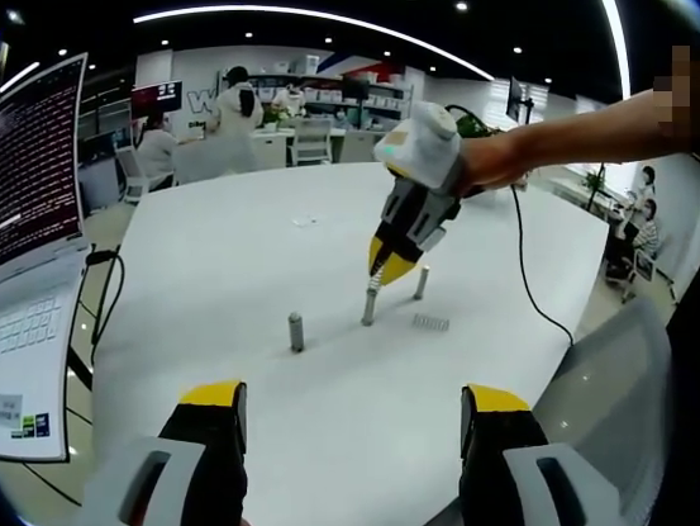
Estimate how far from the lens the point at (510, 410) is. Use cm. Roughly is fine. Roughly 7 centimeters from the viewpoint.
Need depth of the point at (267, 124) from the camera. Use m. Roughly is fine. Depth: 3.27 meters.
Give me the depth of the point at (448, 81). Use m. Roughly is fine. 5.56 meters.
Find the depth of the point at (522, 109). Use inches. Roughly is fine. Approximately 70 inches.
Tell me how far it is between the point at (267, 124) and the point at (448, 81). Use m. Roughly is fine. 5.24 meters
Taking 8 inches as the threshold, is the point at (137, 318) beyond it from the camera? Yes.
